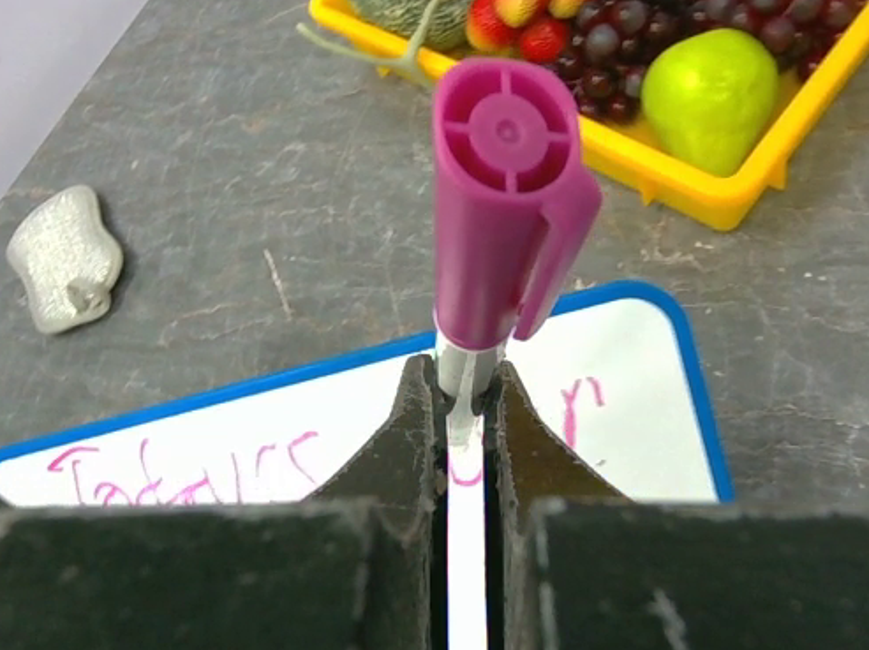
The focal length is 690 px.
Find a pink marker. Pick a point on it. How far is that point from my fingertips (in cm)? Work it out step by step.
Where the fingertips would meet: pixel (467, 376), depth ≈ 14.9 cm
Pink marker: pixel (519, 201), depth ≈ 5.4 cm
Ahead = object depth - fingertip depth = 5.4 - 14.9 = -9.5 cm
Right of the fingertips ≈ 0.5 cm
Down from the fingertips ≈ -2.5 cm
Distance = sqrt(ahead^2 + right^2 + down^2) = sqrt((-9.5)^2 + 0.5^2 + (-2.5)^2) = 9.8 cm
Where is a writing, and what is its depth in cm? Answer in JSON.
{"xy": [103, 480], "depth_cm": 27.7}
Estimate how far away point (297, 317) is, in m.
0.473
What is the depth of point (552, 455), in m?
0.093
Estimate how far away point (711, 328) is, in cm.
37.4
